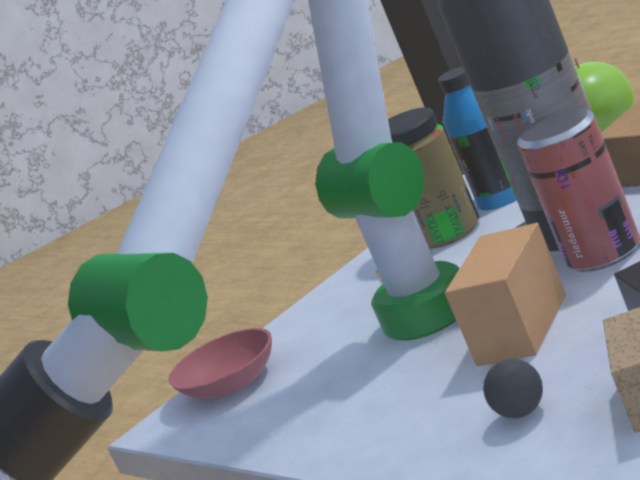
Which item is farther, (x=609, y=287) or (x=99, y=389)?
(x=609, y=287)

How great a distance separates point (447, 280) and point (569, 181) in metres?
0.133

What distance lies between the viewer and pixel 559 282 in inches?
55.46

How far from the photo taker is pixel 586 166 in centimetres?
140.2

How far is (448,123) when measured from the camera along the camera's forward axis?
164.1 cm

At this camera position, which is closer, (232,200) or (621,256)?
(621,256)

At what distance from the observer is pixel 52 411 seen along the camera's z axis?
1.101 m

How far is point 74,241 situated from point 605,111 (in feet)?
10.821

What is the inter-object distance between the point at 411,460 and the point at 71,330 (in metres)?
0.293

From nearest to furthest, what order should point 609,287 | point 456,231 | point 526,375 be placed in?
point 526,375, point 609,287, point 456,231

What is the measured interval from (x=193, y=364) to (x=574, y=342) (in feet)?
1.256

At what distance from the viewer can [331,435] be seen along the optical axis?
1358 millimetres

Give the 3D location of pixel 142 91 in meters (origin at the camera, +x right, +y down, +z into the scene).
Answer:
(-0.501, -0.419, 4.936)

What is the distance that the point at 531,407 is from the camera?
48.92 inches

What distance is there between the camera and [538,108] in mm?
1454

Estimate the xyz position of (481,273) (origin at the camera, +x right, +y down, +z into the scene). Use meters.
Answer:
(0.124, 0.026, 1.346)

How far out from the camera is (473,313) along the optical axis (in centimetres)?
134.2

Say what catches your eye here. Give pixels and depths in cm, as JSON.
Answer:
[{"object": "box", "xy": [506, 295], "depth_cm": 132.4}, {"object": "can", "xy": [579, 189], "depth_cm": 140.7}]
